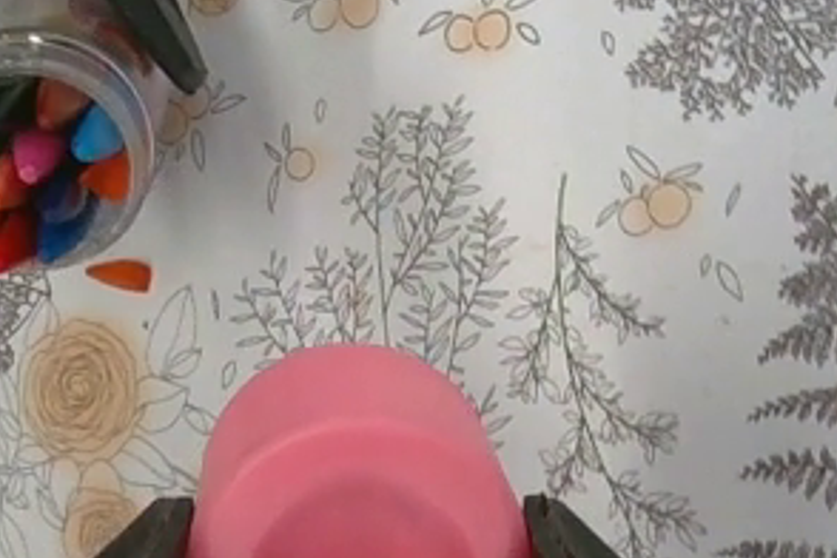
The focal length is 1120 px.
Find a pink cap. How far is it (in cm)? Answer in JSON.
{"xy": [357, 533], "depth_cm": 12.6}
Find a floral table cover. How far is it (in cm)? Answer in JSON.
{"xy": [673, 41], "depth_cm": 25.3}
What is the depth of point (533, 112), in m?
0.265
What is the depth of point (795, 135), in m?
0.243
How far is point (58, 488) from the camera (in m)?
0.312
